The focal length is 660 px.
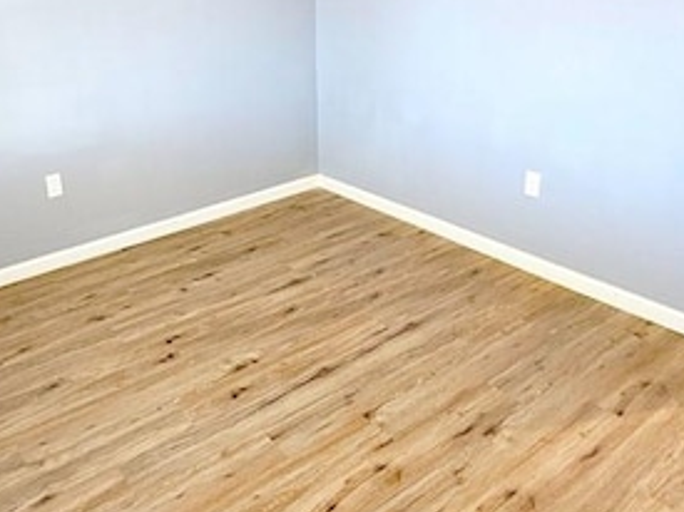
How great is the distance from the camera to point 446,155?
339cm

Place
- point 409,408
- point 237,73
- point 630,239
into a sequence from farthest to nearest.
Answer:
1. point 237,73
2. point 630,239
3. point 409,408

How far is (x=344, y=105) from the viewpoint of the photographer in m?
3.82

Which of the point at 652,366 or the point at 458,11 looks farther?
the point at 458,11

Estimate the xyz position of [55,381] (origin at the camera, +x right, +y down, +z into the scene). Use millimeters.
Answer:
(-1070, 448, 2408)

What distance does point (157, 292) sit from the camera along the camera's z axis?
2.99m

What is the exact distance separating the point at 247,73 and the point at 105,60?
84cm

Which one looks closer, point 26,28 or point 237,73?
point 26,28

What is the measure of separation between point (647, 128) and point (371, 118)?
1499mm

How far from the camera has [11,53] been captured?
2.66 m

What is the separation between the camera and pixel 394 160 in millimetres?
3673

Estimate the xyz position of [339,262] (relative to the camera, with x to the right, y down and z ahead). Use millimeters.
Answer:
(-32, 4, 3278)

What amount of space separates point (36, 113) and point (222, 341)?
137 centimetres

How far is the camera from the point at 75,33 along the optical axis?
2814 millimetres

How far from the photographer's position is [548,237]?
3111 millimetres

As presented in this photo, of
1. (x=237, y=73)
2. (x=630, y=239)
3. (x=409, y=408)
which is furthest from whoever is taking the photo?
(x=237, y=73)

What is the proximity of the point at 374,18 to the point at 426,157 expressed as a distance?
2.63 ft

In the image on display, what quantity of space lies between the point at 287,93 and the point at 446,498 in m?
2.50

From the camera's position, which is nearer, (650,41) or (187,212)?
(650,41)

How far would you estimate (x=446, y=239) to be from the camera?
3.52 m

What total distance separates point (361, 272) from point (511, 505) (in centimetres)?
140

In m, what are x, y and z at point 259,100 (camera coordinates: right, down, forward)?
(-0.49, -0.92, 3.66)

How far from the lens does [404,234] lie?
11.7 ft
